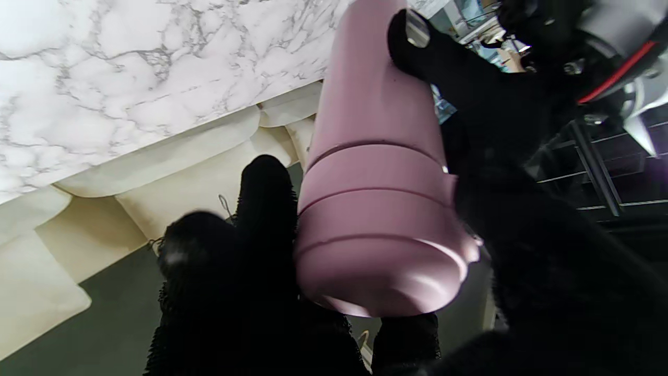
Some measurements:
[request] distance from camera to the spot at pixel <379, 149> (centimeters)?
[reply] 9.3
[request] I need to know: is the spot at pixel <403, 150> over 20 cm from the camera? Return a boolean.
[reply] False
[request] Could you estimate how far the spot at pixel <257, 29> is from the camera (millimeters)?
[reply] 319
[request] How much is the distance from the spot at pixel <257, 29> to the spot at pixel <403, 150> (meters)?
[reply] 0.301
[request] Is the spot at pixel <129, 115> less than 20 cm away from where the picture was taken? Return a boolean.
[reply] False
